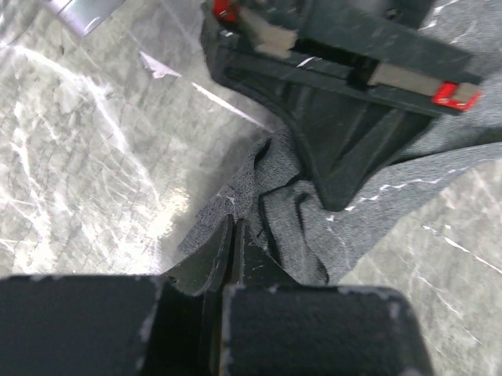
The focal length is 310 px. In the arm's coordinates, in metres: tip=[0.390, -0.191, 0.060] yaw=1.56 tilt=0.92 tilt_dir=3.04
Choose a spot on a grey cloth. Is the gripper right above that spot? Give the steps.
Grey cloth: at (318, 244)
Spot straight below the gripper: (233, 220)
Offset right in the picture ≈ 0.052 m
Offset up in the picture ≈ -0.014 m
Picture right, in the arm's axes = (cos(yaw), sin(yaw)) = (cos(1.56), sin(1.56)) = (0.011, 1.000)
Picture up, in the arm's axes = (-sin(yaw), cos(yaw)) = (-1.000, 0.011)
Move = offset right · picture right + offset up · picture up = 0.052 · (0.011, 1.000) + (-0.014) · (-1.000, 0.011) = (0.015, 0.052) m
Target = tip + move = (0.390, -0.191) + (0.015, 0.052) = (0.405, -0.139) m
Distance to move = √(0.015² + 0.052²) = 0.054 m
Lined up (within 0.02 m)? 0.054 ≥ 0.02, so no
